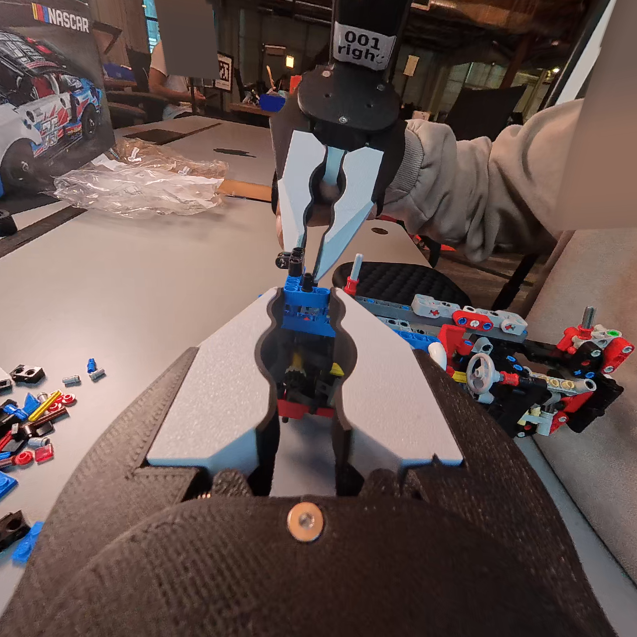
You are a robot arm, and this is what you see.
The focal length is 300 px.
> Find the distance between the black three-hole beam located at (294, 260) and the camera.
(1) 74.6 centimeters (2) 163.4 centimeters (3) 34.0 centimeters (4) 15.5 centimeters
(4) 15.5 centimeters
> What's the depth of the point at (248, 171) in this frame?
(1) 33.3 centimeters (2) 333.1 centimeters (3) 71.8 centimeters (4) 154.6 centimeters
(3) 71.8 centimeters
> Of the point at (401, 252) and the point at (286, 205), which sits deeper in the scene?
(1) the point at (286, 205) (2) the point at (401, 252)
(2) the point at (401, 252)
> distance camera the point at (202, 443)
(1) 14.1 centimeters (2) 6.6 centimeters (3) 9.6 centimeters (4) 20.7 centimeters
(2) 6.6 centimeters
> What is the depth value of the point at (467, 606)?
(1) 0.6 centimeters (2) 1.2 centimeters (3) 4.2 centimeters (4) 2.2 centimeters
(3) 4.2 centimeters
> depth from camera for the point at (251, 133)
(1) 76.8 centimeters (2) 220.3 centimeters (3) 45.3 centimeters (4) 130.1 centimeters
(4) 130.1 centimeters
